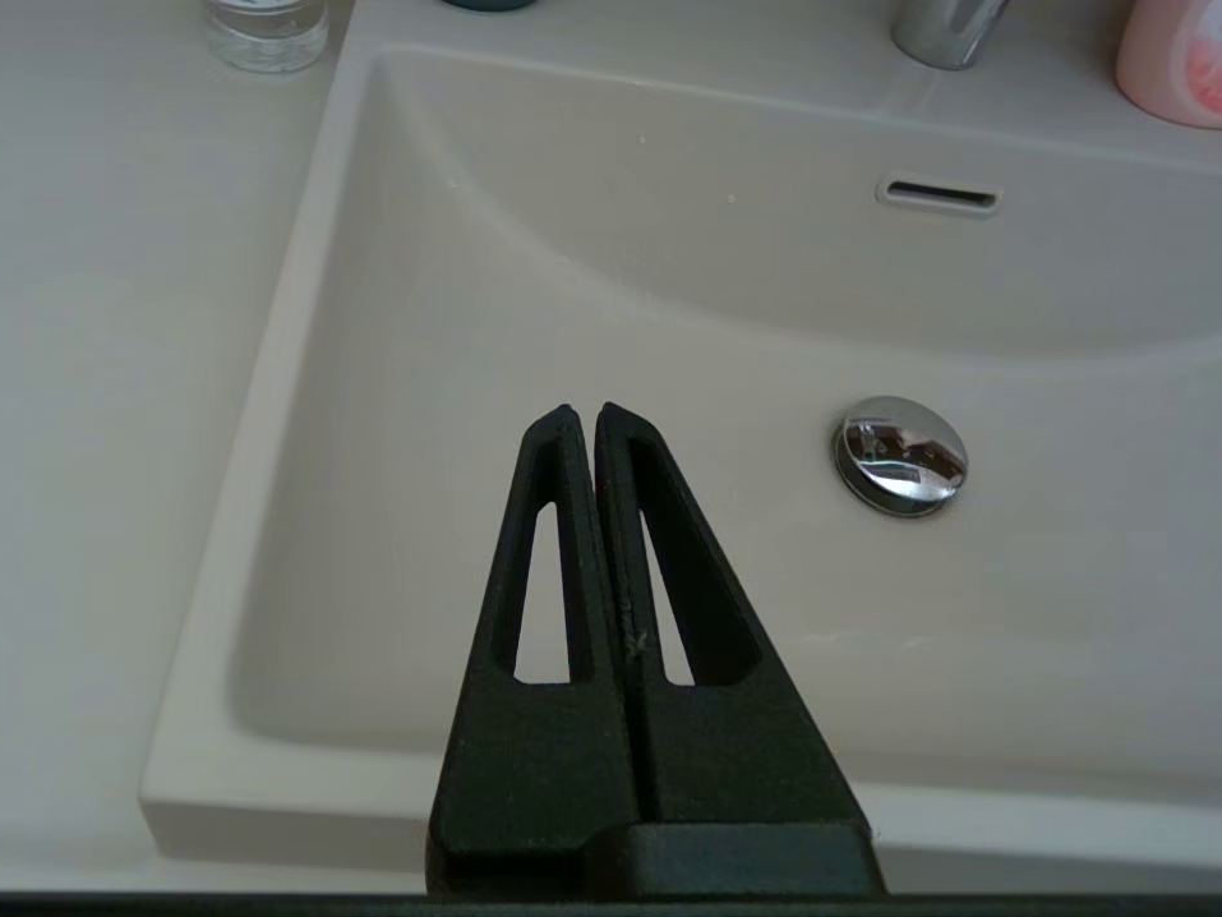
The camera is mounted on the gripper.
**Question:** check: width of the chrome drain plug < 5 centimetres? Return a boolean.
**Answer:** False

